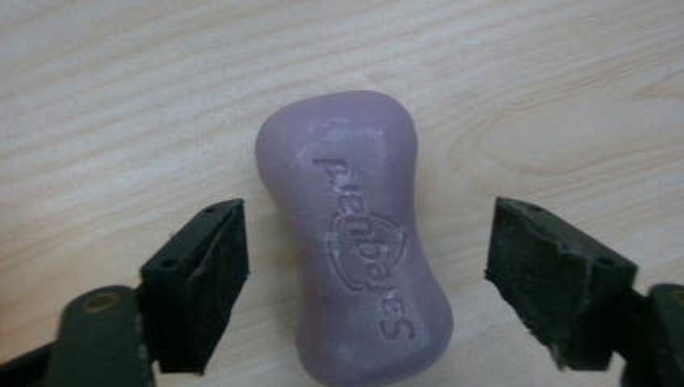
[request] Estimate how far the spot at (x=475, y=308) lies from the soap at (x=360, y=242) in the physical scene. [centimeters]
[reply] 7
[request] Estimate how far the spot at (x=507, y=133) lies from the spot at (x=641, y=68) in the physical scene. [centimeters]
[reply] 7
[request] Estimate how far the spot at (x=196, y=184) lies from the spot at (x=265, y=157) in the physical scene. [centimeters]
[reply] 3
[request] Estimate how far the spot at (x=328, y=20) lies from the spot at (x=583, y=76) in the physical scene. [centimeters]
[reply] 11
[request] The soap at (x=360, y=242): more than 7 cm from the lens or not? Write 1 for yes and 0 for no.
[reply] 1
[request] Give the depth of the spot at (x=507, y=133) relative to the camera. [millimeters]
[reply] 140
